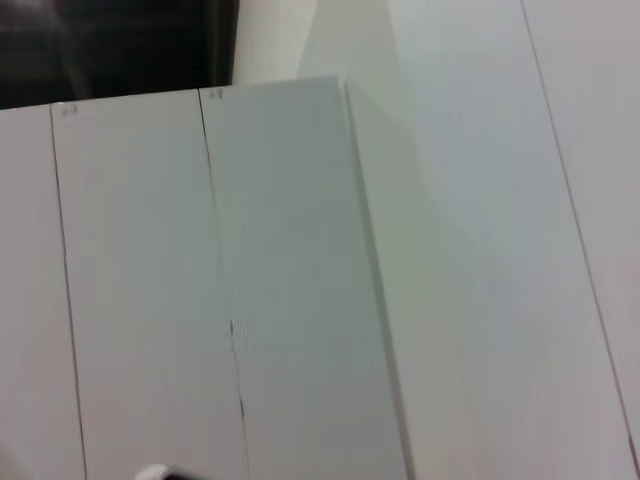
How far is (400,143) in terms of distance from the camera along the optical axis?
3.925ft

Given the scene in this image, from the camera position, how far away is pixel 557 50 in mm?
691

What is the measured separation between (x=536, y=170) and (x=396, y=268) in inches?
22.26

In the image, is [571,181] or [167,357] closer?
[571,181]

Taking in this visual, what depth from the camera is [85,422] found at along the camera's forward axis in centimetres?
133.1

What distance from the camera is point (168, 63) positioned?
4277mm

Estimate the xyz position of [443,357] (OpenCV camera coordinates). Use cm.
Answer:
(21.2, 21.1, 110.5)

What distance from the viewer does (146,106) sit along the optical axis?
1.488 m

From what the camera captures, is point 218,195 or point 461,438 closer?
point 461,438

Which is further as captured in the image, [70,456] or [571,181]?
[70,456]

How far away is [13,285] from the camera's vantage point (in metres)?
1.368

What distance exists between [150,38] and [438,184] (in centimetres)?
363.9

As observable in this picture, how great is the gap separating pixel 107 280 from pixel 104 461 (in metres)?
0.394

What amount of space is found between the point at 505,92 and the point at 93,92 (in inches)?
156.43

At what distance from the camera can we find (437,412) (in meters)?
1.158

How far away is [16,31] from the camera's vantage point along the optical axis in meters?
3.891

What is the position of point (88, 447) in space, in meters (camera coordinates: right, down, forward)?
(-0.516, 0.446, 1.324)

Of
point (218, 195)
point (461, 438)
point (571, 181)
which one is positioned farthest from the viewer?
point (218, 195)

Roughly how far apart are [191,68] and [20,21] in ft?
3.598

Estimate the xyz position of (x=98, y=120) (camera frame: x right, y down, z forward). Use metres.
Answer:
(-0.549, -0.292, 1.466)

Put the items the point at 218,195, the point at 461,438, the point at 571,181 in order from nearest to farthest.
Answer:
the point at 571,181
the point at 461,438
the point at 218,195

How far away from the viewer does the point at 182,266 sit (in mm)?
1419

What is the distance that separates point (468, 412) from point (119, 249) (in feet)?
2.814
